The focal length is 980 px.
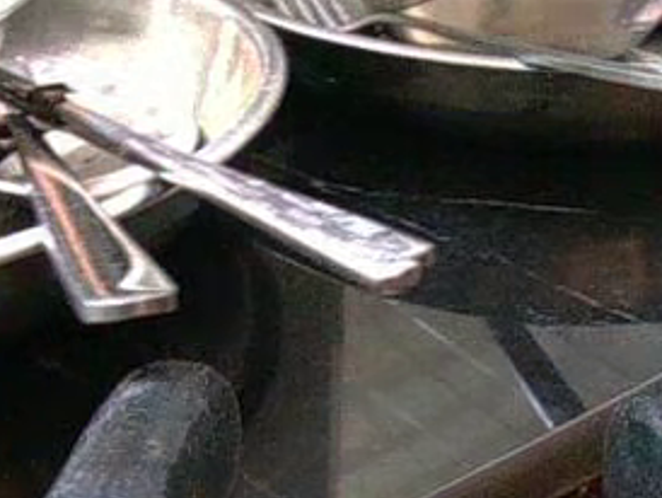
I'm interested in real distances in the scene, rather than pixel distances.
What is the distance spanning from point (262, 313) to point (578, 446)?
0.206 feet

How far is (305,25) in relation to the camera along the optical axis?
236 millimetres

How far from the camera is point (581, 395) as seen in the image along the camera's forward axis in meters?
0.166

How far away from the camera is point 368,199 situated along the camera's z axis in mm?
224

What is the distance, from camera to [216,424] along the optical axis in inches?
3.36

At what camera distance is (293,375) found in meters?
0.166

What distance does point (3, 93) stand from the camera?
19.0 centimetres

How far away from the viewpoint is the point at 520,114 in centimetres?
23.3

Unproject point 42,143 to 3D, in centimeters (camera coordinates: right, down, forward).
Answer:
(-5.0, -1.8, 17.0)

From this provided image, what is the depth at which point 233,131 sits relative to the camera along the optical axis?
0.182 m

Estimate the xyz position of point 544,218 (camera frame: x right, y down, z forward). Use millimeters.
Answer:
(48, -6, 221)

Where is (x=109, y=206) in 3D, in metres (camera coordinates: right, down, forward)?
(-0.035, -0.007, 0.156)

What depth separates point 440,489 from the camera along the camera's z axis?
0.474 ft

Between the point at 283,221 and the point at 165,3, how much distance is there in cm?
12.2

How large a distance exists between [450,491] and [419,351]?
0.035 meters

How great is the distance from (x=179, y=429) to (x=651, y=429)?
44 millimetres

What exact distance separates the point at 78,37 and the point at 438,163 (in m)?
0.101

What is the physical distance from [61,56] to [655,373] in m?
0.170
